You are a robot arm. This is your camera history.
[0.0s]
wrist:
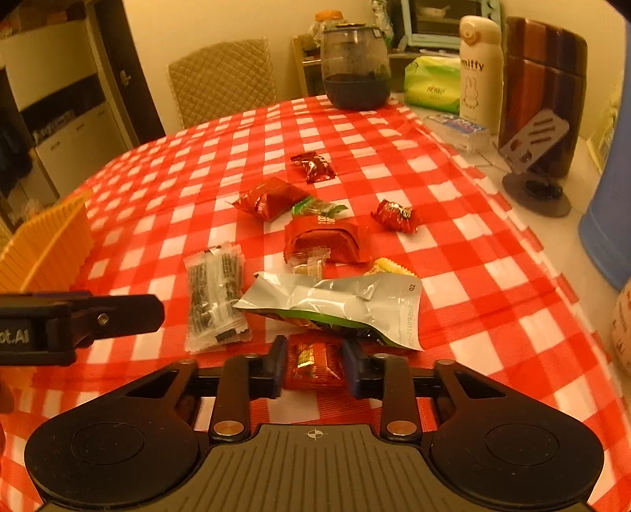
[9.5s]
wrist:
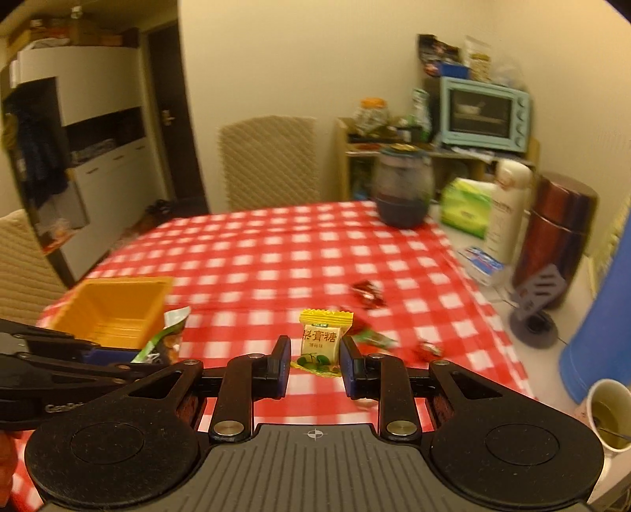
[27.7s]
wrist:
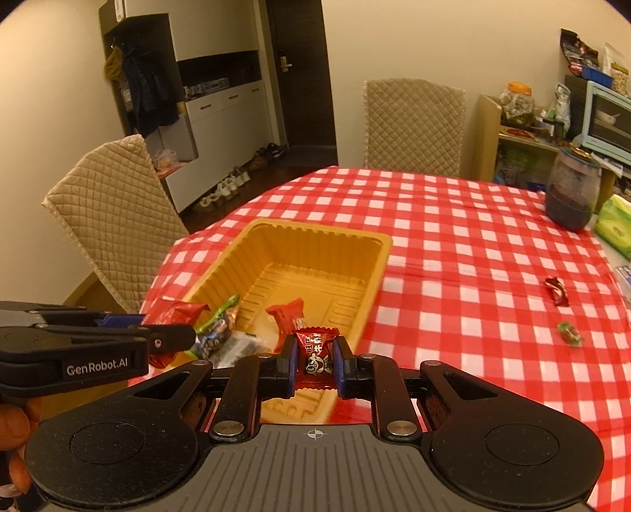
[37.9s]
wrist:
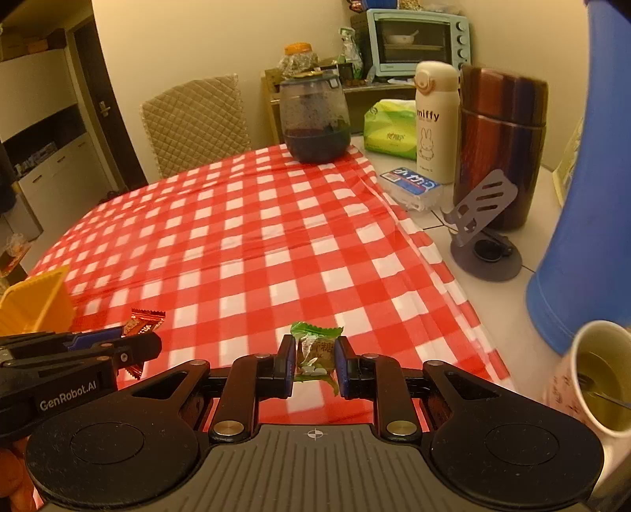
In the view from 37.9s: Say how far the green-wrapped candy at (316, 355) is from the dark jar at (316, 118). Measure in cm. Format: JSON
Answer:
{"estimate_cm": 44.4}
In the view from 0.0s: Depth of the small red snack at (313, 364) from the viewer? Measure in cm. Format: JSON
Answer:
{"estimate_cm": 14.7}
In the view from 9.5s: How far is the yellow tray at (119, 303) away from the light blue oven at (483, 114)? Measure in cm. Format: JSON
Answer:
{"estimate_cm": 142.2}
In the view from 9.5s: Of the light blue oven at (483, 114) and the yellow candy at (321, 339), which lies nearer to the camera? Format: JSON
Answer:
{"estimate": "yellow candy"}
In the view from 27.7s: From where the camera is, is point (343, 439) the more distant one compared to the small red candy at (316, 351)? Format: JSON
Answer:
{"estimate": false}
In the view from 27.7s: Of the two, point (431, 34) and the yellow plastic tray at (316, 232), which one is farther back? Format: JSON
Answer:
{"estimate": "point (431, 34)"}
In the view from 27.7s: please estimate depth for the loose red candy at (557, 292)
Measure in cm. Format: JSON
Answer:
{"estimate_cm": 32.7}
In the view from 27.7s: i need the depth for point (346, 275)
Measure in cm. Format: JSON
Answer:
{"estimate_cm": 42.3}
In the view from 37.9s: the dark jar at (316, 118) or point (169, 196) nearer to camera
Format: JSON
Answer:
{"estimate": "dark jar at (316, 118)"}
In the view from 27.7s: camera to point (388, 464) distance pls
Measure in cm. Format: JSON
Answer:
{"estimate_cm": 4.5}
